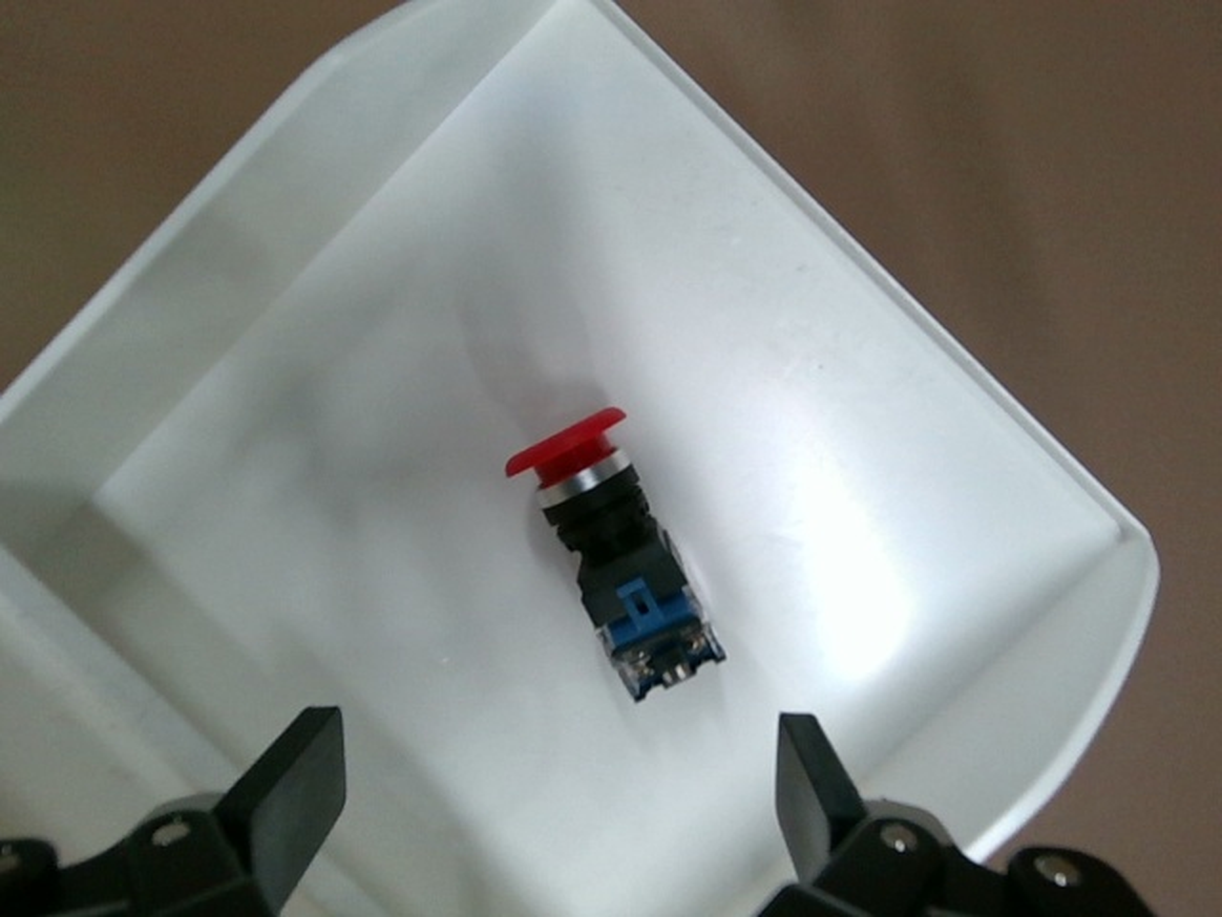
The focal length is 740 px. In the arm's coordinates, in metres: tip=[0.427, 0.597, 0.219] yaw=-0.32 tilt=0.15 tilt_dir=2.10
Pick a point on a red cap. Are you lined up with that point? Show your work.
Red cap: at (579, 447)
Where the gripper would land: (607, 639)
Error right in the picture ≈ -0.004 m
Error up in the picture ≈ 0.062 m
Picture right, in the arm's axes = (cos(yaw), sin(yaw)) = (cos(-0.32), sin(-0.32)) = (0.949, -0.315)
Picture up, in the arm's axes = (-sin(yaw), cos(yaw)) = (0.315, 0.949)
Move = error right × picture right + error up × picture up = -0.004 × (0.949, -0.315) + 0.062 × (0.315, 0.949) = (0.016, 0.060) m
Goal = tip + move = (0.427, 0.597) + (0.016, 0.060) = (0.443, 0.657) m
Length of the move = √(0.016² + 0.060²) = 0.062 m
Lined up (within 0.02 m)? 0.062 ≥ 0.02, so no
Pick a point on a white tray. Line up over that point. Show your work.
White tray: at (493, 230)
Where the gripper would land: (607, 639)
Error right in the picture ≈ -0.036 m
Error up in the picture ≈ 0.134 m
Picture right, in the arm's axes = (cos(yaw), sin(yaw)) = (cos(-0.32), sin(-0.32)) = (0.949, -0.315)
Picture up, in the arm's axes = (-sin(yaw), cos(yaw)) = (0.315, 0.949)
Move = error right × picture right + error up × picture up = -0.036 × (0.949, -0.315) + 0.134 × (0.315, 0.949) = (0.008, 0.139) m
Goal = tip + move = (0.427, 0.597) + (0.008, 0.139) = (0.435, 0.736) m
Length of the move = √(0.008² + 0.139²) = 0.139 m
Lined up before moving (within 0.02 m)? 0.139 ≥ 0.02, so no
